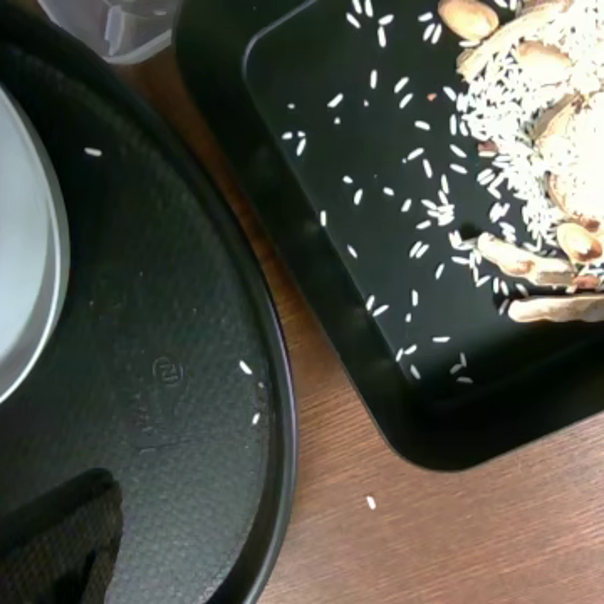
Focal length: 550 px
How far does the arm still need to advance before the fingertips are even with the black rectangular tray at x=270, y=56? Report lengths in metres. The black rectangular tray at x=270, y=56 is 0.155 metres ahead.
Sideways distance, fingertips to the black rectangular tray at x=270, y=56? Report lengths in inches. 1.6 inches to the left, roughly.
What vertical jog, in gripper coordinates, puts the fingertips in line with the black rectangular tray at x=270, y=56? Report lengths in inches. Go 2.8 inches up.
